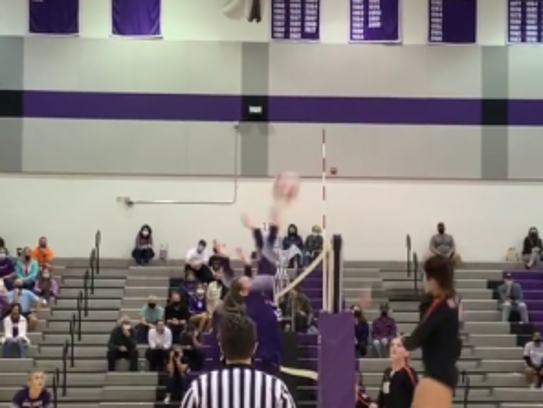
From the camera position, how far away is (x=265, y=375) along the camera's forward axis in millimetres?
5156

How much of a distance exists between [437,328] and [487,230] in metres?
19.8

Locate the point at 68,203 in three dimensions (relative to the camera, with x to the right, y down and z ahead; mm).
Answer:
(-4525, -17, 26701)

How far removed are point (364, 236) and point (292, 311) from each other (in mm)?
7151

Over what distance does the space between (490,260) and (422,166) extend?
2.65 metres

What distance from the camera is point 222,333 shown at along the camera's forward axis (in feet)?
17.1

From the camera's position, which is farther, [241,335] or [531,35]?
[531,35]

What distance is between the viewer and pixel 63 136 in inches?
1049

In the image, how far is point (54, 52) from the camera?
26711 mm

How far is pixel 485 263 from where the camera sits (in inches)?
1045

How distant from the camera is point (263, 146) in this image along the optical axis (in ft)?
87.5

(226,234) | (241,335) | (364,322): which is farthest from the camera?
(226,234)

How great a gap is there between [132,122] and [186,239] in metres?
2.88

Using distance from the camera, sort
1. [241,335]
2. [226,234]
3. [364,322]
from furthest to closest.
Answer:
[226,234] → [364,322] → [241,335]

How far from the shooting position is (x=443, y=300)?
7.52 meters

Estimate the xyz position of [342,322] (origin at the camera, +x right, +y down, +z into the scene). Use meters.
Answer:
(0.40, 0.67, 6.71)

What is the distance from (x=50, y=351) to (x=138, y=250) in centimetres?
398

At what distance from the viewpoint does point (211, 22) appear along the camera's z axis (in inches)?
1063

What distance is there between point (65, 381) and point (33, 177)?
6688 millimetres

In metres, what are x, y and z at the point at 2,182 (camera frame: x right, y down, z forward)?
(-5.97, -0.46, 26.61)

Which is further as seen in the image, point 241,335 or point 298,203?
point 298,203

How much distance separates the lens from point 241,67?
1055 inches
